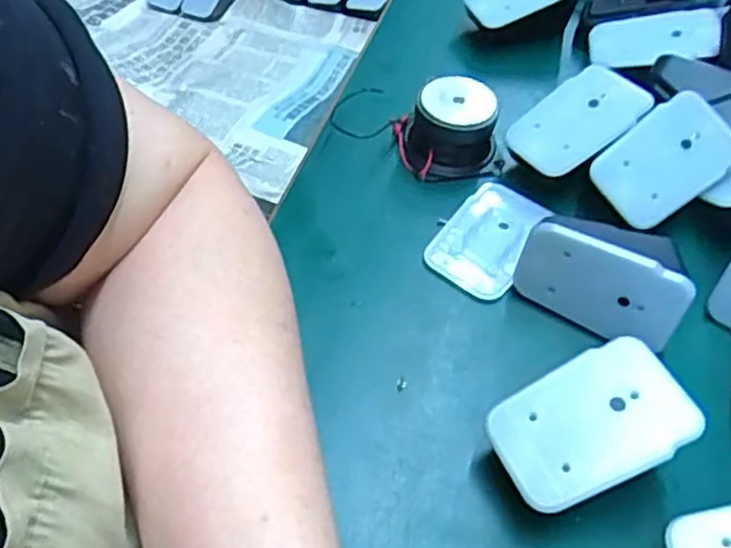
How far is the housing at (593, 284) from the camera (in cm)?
31.7
